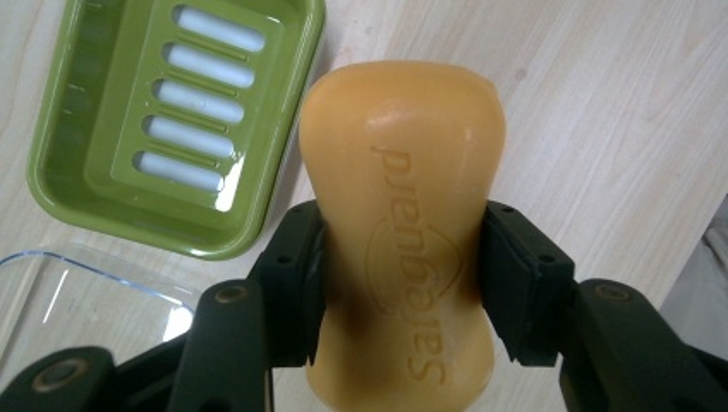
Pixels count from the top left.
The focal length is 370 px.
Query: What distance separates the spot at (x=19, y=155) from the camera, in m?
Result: 0.176 m.
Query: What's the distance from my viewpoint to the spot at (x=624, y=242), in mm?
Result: 221 mm.
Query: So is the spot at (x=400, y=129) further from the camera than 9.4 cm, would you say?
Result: No.
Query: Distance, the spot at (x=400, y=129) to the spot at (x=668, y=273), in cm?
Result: 24.6 cm.
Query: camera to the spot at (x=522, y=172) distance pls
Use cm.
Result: 20.8 cm.
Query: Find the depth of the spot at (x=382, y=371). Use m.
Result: 0.081 m.
